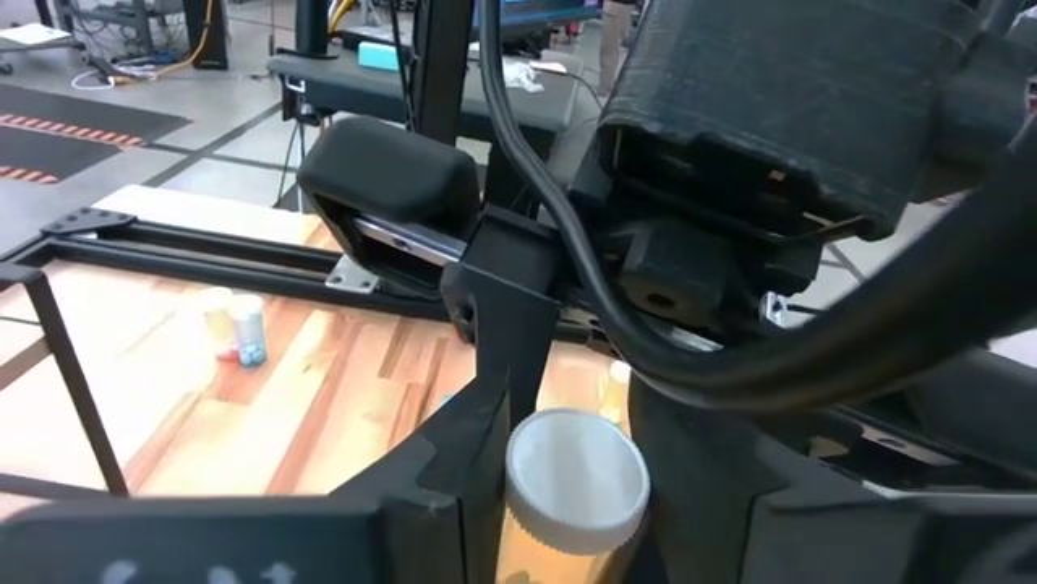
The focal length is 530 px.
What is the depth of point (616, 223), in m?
0.123
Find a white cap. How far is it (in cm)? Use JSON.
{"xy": [577, 471], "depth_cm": 9.1}
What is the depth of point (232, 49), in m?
4.058
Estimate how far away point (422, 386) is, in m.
0.475
